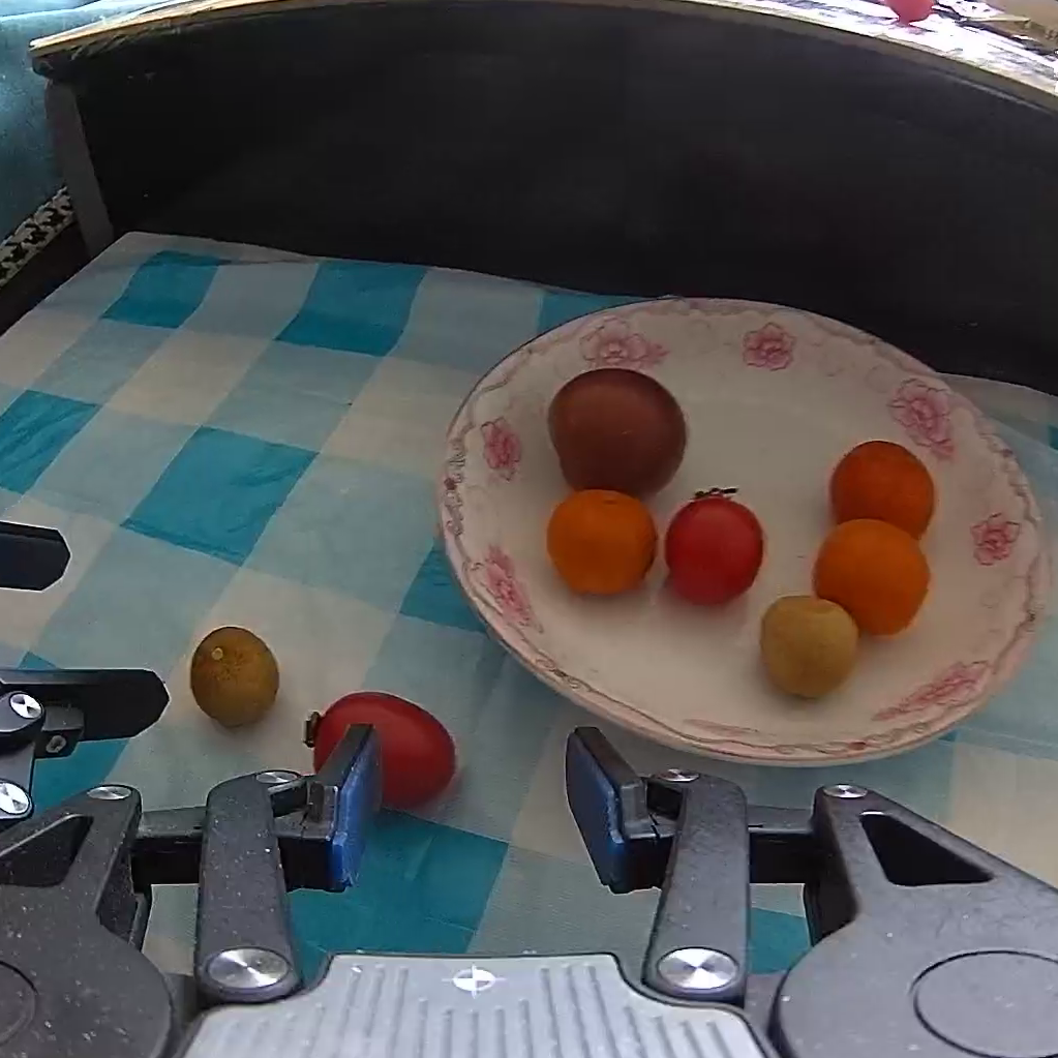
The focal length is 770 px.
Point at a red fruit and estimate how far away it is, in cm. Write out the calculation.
Pixel: (713, 540)
Opposite edges: (714, 491), (714, 604)
Apparent size = 604 - 491 = 113 px
Real size: about 3.0 cm
Depth = focal length * real size / apparent size = 770 * 3.0 / 113 = 20.4 cm
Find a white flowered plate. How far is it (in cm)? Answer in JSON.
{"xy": [776, 390], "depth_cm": 25.0}
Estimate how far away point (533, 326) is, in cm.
29.2
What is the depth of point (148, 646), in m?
0.217
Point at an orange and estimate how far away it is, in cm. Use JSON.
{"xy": [868, 568], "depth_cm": 17.8}
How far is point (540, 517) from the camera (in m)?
0.225
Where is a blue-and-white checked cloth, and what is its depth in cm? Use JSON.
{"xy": [224, 423], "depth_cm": 28.0}
